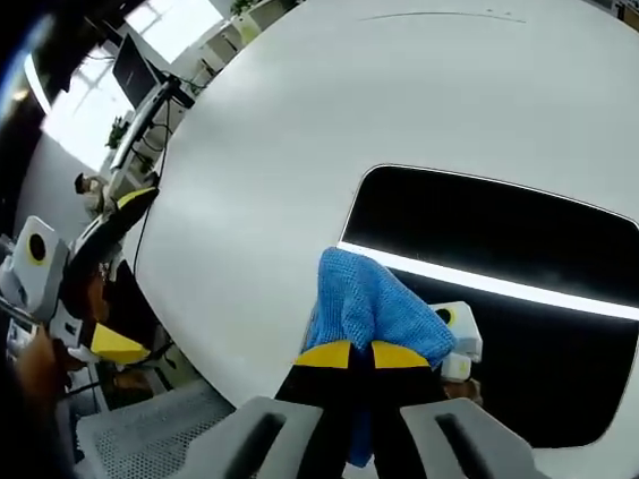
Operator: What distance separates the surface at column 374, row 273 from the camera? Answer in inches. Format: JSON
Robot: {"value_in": 4.9}
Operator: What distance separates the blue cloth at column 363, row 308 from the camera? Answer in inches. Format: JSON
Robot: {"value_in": 4.4}
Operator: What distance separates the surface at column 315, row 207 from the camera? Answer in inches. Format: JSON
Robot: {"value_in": 7.3}
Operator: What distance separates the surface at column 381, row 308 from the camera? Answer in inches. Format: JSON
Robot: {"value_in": 4.5}
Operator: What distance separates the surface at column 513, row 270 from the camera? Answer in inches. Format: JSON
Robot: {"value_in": 4.0}
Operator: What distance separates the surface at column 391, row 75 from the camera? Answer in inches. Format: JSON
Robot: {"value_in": 8.0}
